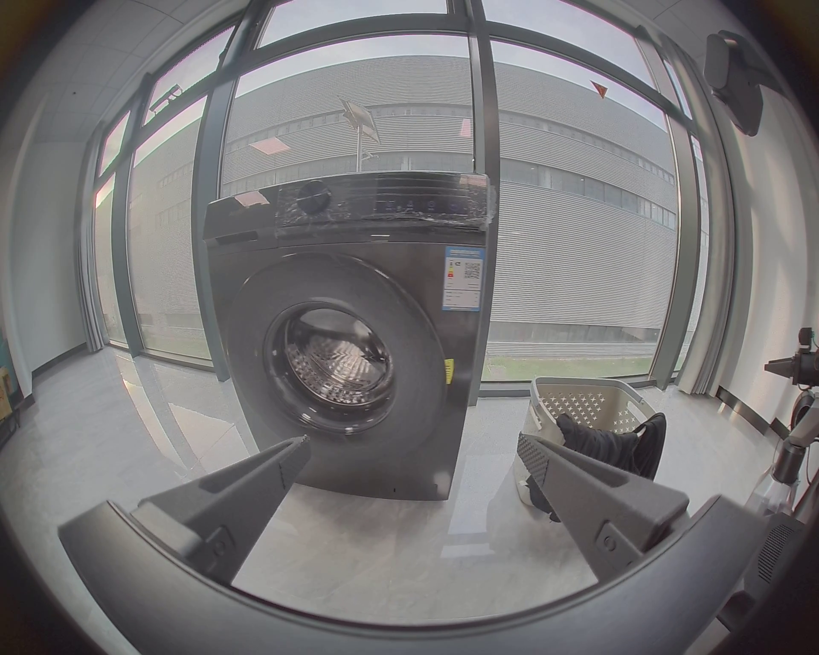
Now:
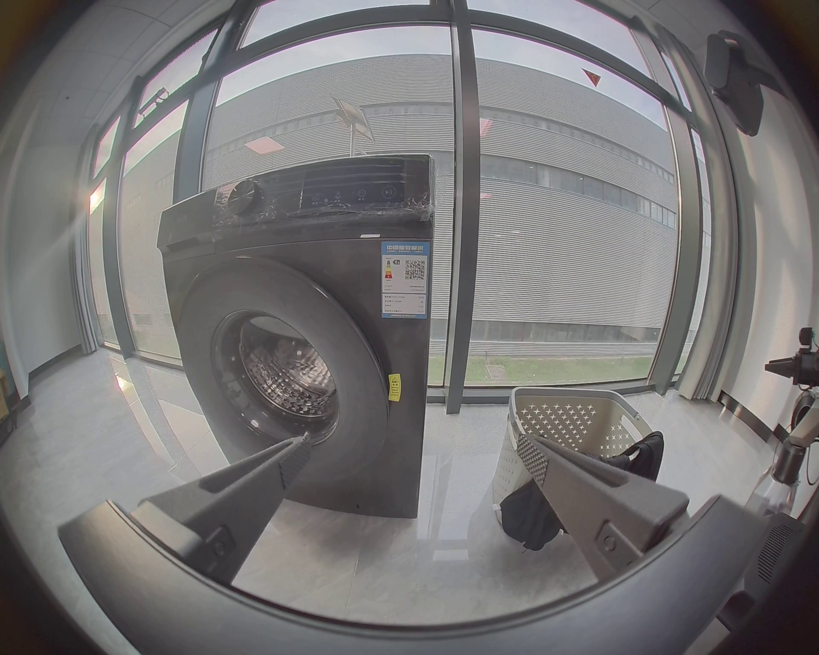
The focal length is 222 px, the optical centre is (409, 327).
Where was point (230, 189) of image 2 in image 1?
[295, 188]
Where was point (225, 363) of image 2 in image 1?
[274, 355]
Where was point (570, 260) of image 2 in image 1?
[578, 263]
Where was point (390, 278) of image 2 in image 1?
[452, 277]
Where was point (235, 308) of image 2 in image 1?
[297, 300]
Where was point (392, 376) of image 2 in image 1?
[447, 361]
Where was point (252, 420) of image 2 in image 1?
[298, 410]
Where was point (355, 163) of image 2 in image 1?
[423, 177]
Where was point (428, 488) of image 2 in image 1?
[455, 473]
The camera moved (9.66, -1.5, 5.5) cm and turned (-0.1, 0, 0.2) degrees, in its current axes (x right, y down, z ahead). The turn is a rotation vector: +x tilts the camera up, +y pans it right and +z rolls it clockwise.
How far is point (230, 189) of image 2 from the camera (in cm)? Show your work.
Same point in image 1: (295, 188)
Lens distortion: too large to triangulate
Depth ≈ 26.9 cm
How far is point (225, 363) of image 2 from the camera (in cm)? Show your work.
Same point in image 1: (274, 355)
Lens distortion: too large to triangulate
Depth ≈ 39.3 cm
